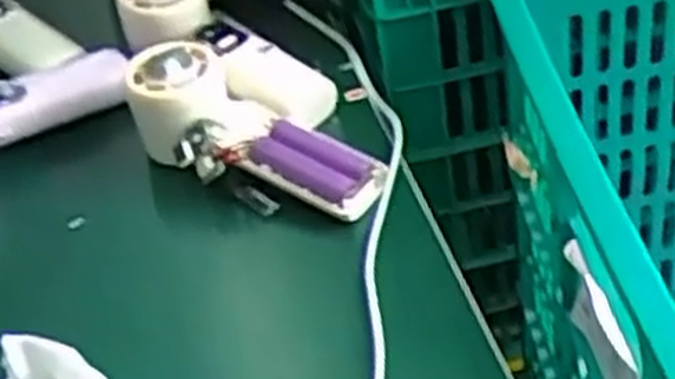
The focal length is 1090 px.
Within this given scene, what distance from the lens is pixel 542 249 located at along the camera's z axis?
716mm

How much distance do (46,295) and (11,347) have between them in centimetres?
11.7

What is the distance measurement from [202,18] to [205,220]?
15.5cm

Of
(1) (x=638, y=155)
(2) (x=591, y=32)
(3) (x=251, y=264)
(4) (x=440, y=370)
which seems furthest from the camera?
(1) (x=638, y=155)

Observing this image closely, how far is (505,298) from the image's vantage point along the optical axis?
906 millimetres

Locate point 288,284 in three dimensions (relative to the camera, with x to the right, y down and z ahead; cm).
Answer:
(-2.8, 5.4, 61.9)

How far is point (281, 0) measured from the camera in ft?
2.52

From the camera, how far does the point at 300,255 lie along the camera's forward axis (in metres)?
0.61

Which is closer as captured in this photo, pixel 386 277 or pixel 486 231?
pixel 386 277

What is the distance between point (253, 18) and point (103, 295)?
0.21 metres

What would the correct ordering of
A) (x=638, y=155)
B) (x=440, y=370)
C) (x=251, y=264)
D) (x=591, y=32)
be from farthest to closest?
(x=638, y=155) → (x=591, y=32) → (x=251, y=264) → (x=440, y=370)

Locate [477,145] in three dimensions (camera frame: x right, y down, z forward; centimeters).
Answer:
(10.1, -3.1, 78.1)

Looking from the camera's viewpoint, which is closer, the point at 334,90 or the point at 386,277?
the point at 386,277

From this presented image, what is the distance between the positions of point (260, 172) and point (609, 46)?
0.26 m

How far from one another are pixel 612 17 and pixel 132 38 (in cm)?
31.2

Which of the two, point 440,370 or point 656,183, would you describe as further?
point 656,183

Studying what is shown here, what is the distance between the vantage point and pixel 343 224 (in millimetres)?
601

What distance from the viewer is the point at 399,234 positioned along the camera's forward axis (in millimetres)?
602

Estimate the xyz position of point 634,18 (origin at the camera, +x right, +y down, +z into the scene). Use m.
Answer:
(0.195, -0.113, 0.711)

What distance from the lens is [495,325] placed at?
3.103 feet

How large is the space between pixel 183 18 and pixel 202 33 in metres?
0.02

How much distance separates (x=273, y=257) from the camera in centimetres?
62.1

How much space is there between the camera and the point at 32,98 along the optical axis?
0.68 meters
